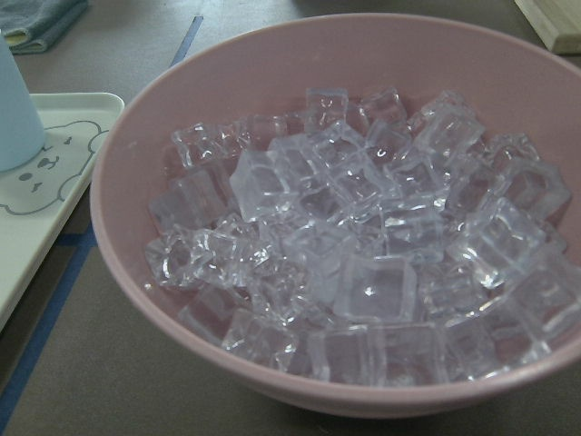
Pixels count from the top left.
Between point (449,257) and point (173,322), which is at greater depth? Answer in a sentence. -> Point (449,257) is the more distant one.
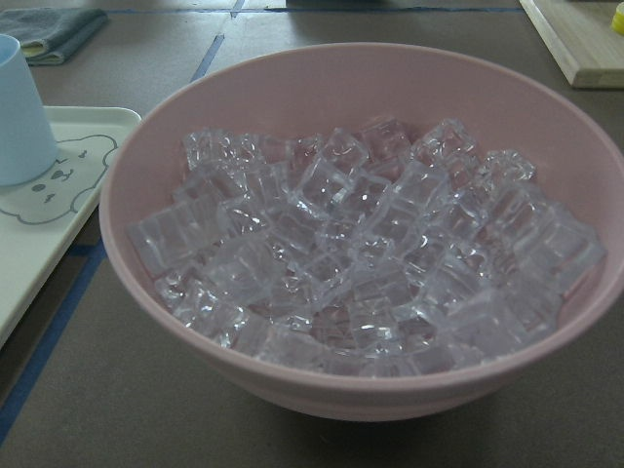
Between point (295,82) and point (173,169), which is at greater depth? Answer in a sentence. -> Point (295,82) is the more distant one.
